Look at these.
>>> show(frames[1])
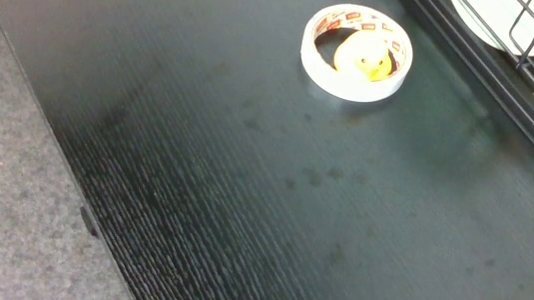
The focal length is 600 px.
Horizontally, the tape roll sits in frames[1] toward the right.
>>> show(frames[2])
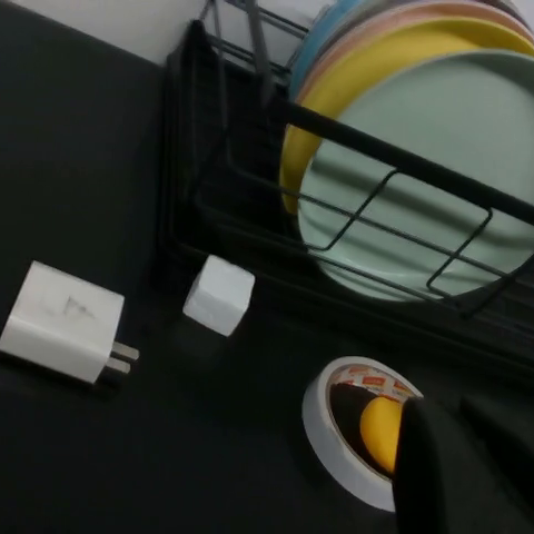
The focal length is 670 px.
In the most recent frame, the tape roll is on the right.
